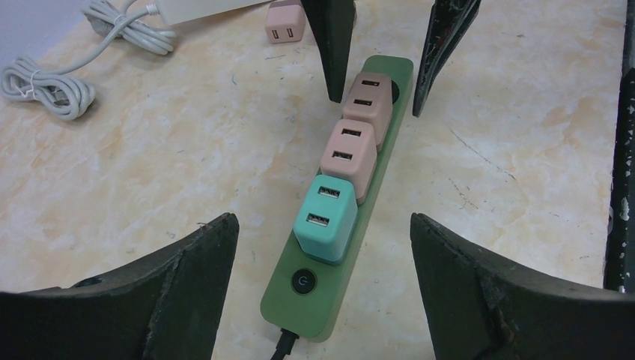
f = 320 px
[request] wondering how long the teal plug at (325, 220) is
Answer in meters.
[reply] Around 0.050 meters, longest side.
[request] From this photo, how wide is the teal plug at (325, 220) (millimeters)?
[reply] Somewhere near 33 millimeters.
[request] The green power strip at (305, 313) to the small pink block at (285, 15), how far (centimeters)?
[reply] About 32.4 centimeters.
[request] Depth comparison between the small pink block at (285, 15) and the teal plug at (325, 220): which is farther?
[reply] The small pink block, I'd say.
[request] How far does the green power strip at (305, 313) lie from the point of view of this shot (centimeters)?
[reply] It's roughly 20.1 centimeters from the lens.
